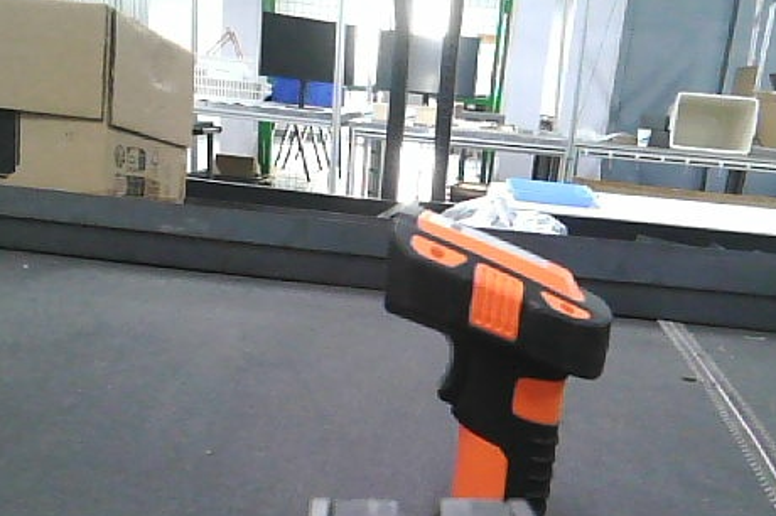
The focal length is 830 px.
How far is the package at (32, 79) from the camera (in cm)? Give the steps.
Actual span ≈ 21.5 cm
Edge pixels: (23, 183), (40, 0)
Span in pixels = √((40 − 23)² + (183 − 0)²) = 184 px
Depth = focal length × actual span ÷ span in pixels = 830 × 21.5 ÷ 184 = 97.0 cm
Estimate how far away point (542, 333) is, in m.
0.334
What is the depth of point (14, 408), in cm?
59.2
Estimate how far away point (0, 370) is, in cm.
65.9
